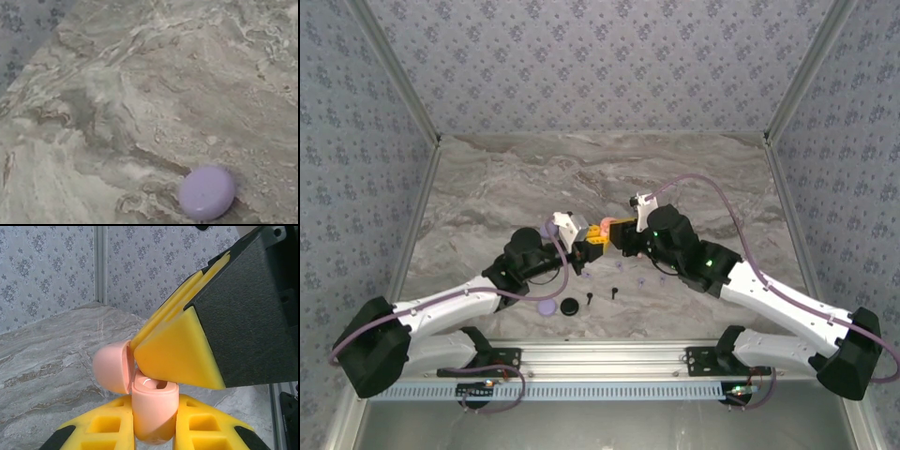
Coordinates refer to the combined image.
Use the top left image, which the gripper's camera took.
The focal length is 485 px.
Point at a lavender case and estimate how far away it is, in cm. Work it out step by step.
Position in the image: (208, 193)
Opposite edges: (178, 193), (236, 193)
Span in the image = 236 - 178 = 58 px
True span: about 5.1 cm
Distance from the camera = focal length * true span / span in the image = 485 * 5.1 / 58 = 42.6 cm
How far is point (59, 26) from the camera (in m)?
0.704
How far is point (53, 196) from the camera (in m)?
0.511
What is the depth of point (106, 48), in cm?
61.8
